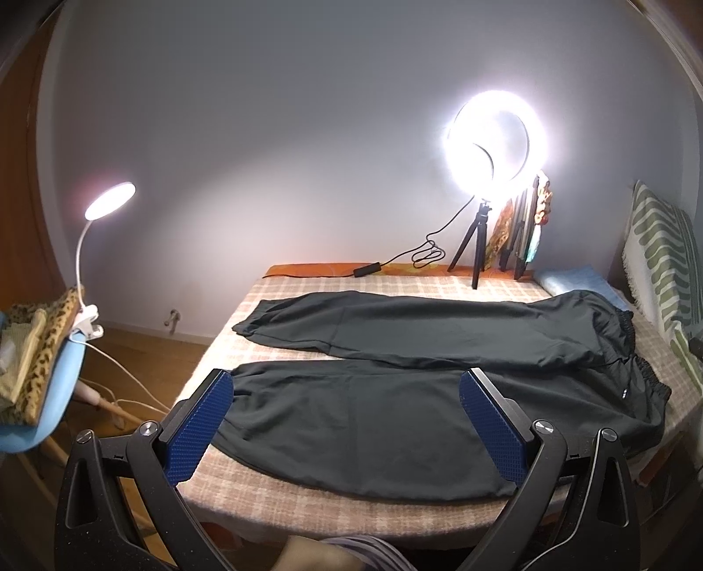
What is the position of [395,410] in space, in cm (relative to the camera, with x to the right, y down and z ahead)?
(6.3, 15.2, 32.0)

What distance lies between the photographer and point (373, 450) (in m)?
0.272

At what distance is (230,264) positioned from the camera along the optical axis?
2.580 feet

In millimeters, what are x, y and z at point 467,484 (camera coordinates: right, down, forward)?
(133, 211, 217)

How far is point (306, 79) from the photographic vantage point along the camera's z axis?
1.609ft

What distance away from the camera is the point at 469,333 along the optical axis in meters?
0.444

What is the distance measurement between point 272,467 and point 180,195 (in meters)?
0.774

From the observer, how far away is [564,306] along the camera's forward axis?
1.308 feet

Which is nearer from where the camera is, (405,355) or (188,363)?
(405,355)

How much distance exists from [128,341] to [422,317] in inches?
50.92

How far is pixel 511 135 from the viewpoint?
470 mm

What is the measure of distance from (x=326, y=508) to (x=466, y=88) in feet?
2.688

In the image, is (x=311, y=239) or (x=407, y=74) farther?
(x=311, y=239)

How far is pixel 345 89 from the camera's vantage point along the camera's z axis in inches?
19.67

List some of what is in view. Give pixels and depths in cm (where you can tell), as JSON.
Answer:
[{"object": "black tripod", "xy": [481, 228], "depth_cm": 57.4}, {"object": "white clip lamp", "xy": [110, 202]}, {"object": "pale blue chair", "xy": [57, 382]}, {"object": "beige checked cover", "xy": [280, 496], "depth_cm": 22.6}]

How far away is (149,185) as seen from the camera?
25.52 inches

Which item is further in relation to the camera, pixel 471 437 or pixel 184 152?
pixel 184 152

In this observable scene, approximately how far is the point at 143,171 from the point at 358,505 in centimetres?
100.0
